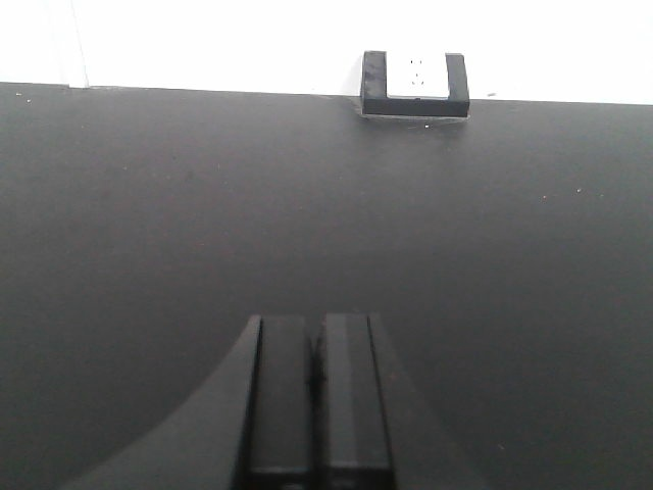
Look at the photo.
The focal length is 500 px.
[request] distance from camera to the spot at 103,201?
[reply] It's about 47.6 cm away.
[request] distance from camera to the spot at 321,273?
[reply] It's about 38.5 cm away.
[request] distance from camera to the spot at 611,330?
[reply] It's about 33.1 cm away.
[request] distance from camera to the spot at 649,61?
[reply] It's about 75.1 cm away.
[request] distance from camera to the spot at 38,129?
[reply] It's about 62.9 cm away.
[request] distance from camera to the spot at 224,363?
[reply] It's about 9.8 cm away.
